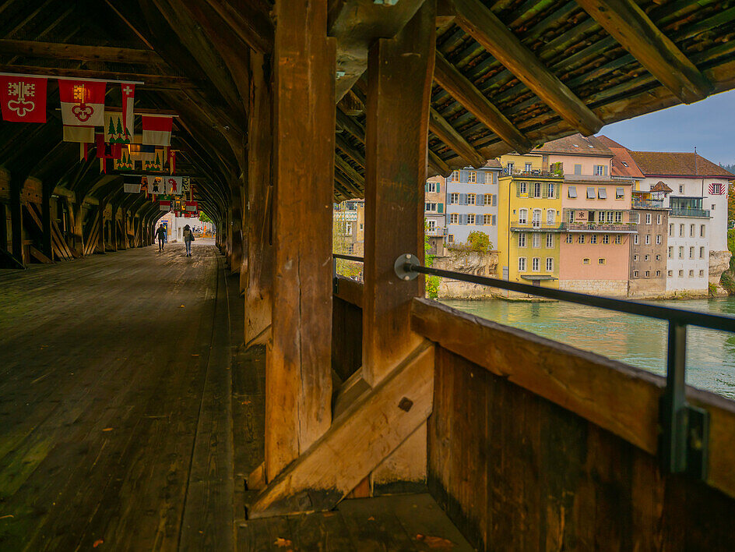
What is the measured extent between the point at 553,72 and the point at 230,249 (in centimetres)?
1451

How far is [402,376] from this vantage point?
8.28ft

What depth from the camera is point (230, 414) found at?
3770 millimetres

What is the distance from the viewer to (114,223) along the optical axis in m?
30.0

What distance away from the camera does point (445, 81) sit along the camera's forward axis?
2989 mm

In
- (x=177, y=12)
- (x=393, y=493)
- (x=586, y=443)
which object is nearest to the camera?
(x=586, y=443)

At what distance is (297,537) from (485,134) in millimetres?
2532

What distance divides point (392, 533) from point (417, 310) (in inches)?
37.6

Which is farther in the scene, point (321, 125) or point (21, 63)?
point (21, 63)

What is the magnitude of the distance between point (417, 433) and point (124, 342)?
176 inches

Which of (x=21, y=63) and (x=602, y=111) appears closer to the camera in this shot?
(x=602, y=111)

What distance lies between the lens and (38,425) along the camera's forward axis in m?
3.51

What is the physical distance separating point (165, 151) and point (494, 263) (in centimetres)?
3697

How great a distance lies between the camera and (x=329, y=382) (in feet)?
8.47

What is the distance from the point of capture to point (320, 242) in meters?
2.50

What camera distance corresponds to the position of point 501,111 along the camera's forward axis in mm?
2983

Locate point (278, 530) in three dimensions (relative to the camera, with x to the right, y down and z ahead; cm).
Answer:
(-37, 106, 232)

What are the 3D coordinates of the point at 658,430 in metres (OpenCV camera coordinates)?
(0.63, 0.34, 1.18)

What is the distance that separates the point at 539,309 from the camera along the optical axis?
61.8 feet

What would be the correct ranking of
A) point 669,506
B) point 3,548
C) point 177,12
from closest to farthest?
point 669,506, point 3,548, point 177,12

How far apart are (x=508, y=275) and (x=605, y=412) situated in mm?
47835

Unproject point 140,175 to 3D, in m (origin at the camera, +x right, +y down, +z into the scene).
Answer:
(-8.17, -3.63, 20.14)

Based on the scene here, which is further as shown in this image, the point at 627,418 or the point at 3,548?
the point at 3,548
